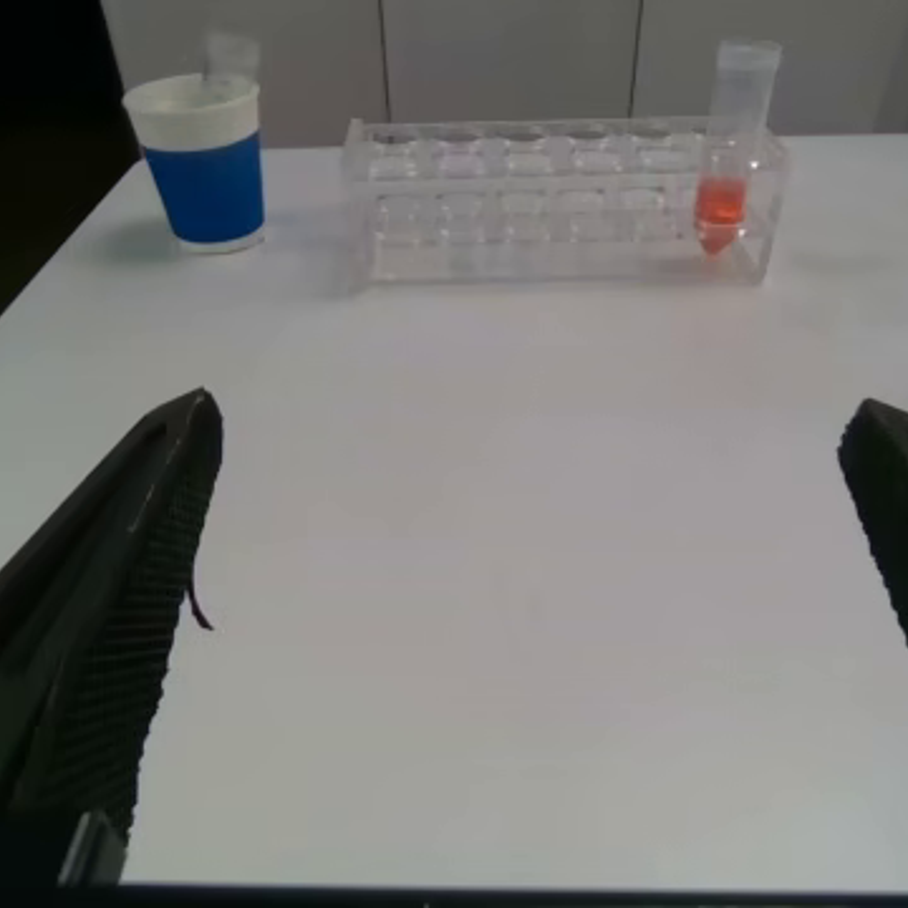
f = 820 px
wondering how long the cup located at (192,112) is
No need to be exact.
11 cm

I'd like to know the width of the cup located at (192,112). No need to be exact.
6 cm

